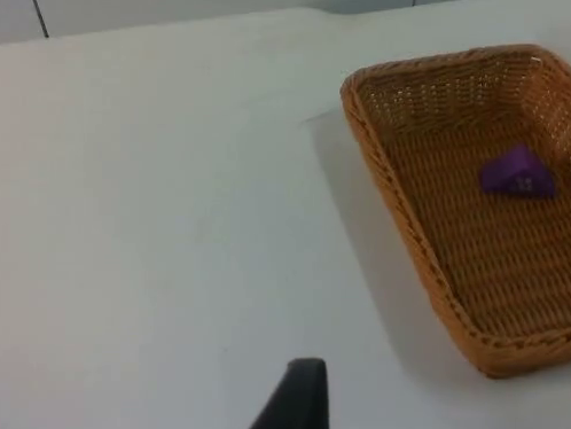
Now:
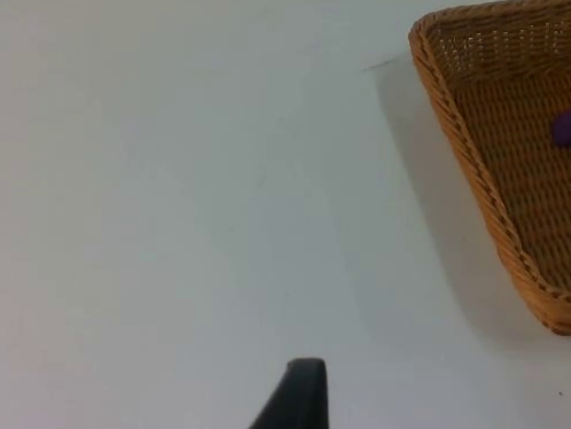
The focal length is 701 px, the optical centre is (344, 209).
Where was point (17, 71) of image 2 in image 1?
out of view
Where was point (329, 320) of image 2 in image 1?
[266, 375]
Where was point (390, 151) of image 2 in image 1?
[325, 203]
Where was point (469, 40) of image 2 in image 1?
[399, 94]
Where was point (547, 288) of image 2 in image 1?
[477, 334]
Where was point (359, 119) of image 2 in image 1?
[295, 172]
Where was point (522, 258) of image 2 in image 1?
[452, 306]
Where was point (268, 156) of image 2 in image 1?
[204, 211]
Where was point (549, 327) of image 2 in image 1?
[484, 373]
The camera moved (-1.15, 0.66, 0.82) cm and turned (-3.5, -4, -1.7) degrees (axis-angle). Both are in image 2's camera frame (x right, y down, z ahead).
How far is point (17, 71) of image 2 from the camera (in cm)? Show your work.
Same point in image 1: out of view, so can't triangulate
Estimated depth ~ 65.4 cm
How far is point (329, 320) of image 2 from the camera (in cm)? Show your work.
Same point in image 1: (266, 375)
Lens distortion: small
Corrected for the turn = (266, 375) rotated by (3.5, 4, 1.7) degrees = (312, 328)
Parallax in x = 312 - 329 = -17 px
Pixels from centre = 312 - 344 = -32 px
Depth = (focal length * move right - pixels from centre * move ahead) / parallax = (701 * (-1.15) - (-32) * 0.82) / (-17) = (-806.15 - (-26.24)) / (-17) = -779.91 / (-17) = 45.9 cm
